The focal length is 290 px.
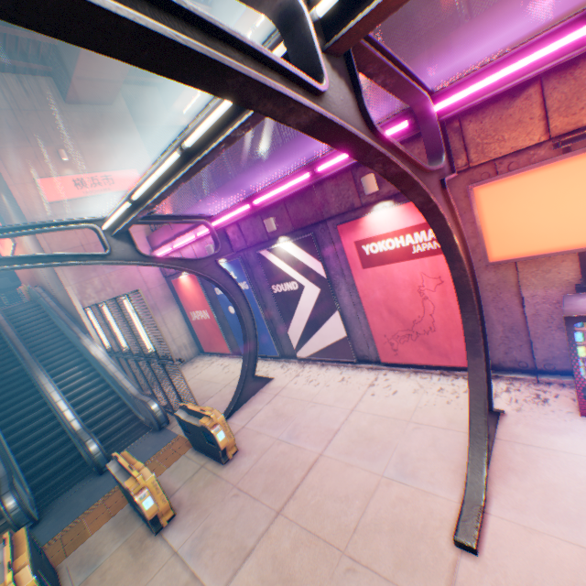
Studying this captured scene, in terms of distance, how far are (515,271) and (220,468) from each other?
8.19 metres

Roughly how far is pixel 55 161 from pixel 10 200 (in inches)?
101

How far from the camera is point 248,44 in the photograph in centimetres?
198

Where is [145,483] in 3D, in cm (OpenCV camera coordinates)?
(-306, 395, 607)

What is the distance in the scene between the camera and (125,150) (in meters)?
15.4

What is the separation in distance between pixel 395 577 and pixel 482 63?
27.1ft

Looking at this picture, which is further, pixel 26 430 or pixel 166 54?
pixel 26 430

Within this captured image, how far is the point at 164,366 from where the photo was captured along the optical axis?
9516 mm

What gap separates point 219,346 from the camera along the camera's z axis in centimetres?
1508

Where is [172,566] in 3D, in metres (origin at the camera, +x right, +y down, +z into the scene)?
(-2.23, 5.07, 5.43)

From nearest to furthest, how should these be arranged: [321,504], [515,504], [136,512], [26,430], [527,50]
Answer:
1. [527,50]
2. [515,504]
3. [321,504]
4. [136,512]
5. [26,430]

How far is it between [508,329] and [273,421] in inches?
253

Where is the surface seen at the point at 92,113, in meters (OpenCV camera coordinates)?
(-9.90, -8.85, 14.49)

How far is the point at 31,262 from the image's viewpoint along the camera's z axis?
6.52m

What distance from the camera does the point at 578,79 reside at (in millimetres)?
4477

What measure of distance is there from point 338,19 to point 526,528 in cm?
660

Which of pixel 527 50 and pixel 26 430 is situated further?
pixel 26 430

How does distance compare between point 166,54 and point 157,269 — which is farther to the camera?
point 157,269

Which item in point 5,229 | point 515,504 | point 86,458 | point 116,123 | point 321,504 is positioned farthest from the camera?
point 116,123

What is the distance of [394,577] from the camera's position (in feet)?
13.5

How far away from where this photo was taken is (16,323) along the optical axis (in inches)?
571

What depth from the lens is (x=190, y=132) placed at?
429 centimetres

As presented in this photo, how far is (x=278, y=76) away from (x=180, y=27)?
0.80 metres
